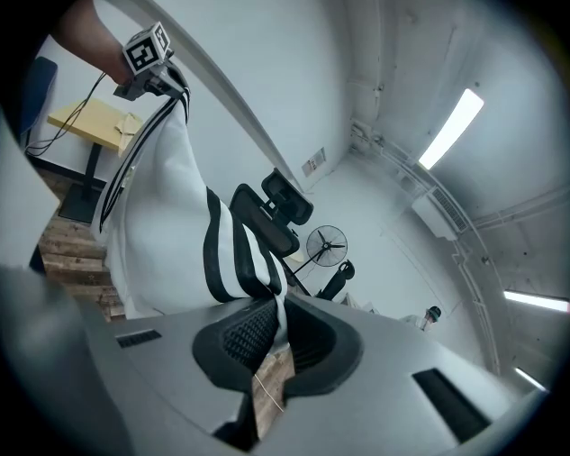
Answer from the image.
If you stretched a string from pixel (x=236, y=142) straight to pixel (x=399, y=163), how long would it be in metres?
around 2.83 meters
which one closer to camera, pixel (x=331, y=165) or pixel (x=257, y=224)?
pixel (x=257, y=224)
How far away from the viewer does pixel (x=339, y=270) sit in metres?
around 1.53 meters
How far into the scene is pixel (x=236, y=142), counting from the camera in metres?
around 1.41 meters
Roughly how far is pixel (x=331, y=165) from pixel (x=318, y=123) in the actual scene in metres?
around 1.39 meters
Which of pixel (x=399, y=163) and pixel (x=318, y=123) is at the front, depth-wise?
pixel (x=318, y=123)
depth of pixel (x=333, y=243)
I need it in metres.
around 2.58 meters
